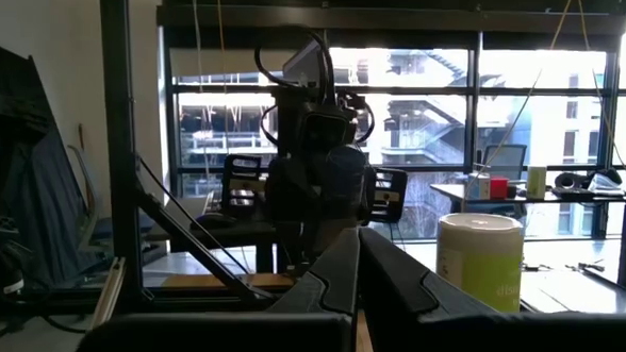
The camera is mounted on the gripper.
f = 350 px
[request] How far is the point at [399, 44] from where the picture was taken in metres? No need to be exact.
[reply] About 3.4 metres
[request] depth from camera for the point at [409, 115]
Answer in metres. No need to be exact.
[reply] About 3.5 metres
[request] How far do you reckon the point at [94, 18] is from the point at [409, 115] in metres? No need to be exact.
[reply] About 3.0 metres
